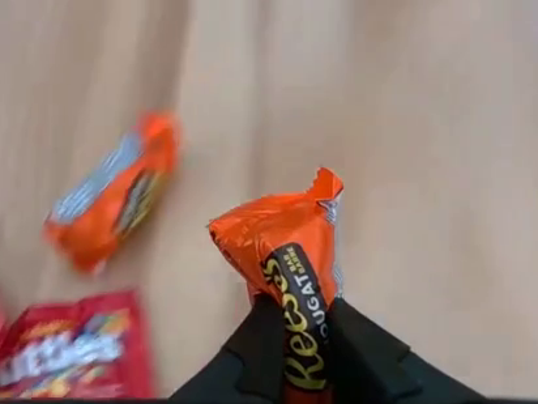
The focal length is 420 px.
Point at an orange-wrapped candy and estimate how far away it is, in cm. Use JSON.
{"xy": [97, 215], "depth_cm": 17.1}
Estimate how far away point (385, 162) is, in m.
0.21
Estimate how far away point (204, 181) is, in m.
0.20
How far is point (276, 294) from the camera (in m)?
0.10
